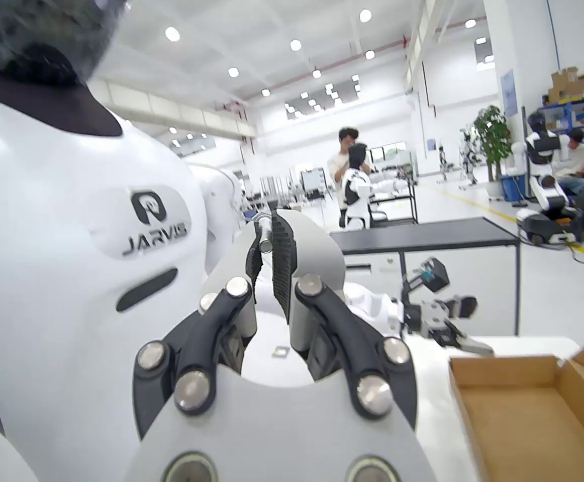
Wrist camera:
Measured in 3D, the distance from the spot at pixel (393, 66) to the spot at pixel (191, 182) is 672.2 centimeters.
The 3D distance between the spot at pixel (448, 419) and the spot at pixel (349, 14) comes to 557.2 centimeters.
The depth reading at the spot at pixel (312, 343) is 9.0 centimeters.
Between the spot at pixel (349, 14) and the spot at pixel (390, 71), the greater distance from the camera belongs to the spot at pixel (390, 71).
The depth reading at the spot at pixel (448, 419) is 46.9 centimeters.
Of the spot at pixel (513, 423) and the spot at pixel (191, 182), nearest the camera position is the spot at pixel (191, 182).
